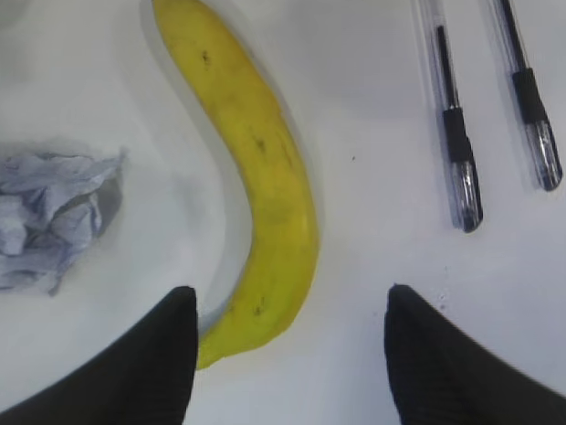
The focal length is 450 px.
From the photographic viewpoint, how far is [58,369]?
25.0cm

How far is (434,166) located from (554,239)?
81mm

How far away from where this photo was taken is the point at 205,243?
0.819 ft

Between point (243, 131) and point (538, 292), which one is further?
point (538, 292)

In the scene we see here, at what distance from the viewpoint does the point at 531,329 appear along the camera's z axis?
0.263 metres

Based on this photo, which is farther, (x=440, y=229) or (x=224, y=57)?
(x=440, y=229)

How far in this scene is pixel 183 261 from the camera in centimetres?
25.0

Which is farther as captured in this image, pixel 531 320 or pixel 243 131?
pixel 531 320

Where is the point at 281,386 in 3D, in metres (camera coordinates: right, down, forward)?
(-0.001, 0.098, 0.257)

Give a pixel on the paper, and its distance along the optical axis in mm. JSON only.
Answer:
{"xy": [46, 215], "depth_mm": 214}

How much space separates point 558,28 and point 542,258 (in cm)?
13.0

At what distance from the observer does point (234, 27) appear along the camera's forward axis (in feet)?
0.798

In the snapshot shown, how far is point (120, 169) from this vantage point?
0.803 feet

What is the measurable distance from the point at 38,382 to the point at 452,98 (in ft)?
0.902

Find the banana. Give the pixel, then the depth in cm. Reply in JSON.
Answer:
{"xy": [265, 170], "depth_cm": 20.9}

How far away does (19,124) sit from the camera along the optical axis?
0.790 feet

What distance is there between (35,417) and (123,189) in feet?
0.629

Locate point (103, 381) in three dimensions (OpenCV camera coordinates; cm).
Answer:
(-3.0, 2.8, 7.6)

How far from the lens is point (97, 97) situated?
0.794 feet
